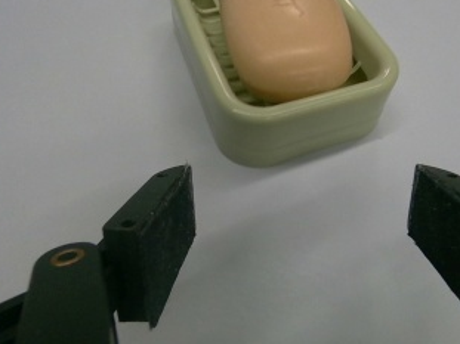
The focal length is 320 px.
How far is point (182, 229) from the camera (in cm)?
8.6
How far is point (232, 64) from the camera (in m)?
0.152
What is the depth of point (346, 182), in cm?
14.6
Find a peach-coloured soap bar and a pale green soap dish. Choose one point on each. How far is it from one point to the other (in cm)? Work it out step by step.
Peach-coloured soap bar: pixel (284, 36), depth ~ 13.0 cm
Pale green soap dish: pixel (302, 118), depth ~ 12.8 cm
Gap in the image plane ~ 3.5 cm
Depth gap = 13.0 - 12.8 = 0.2 cm
Distance = sqrt(gap in the image plane**2 + depth gap**2) = sqrt(3.5**2 + 0.2**2) = 3.5 cm
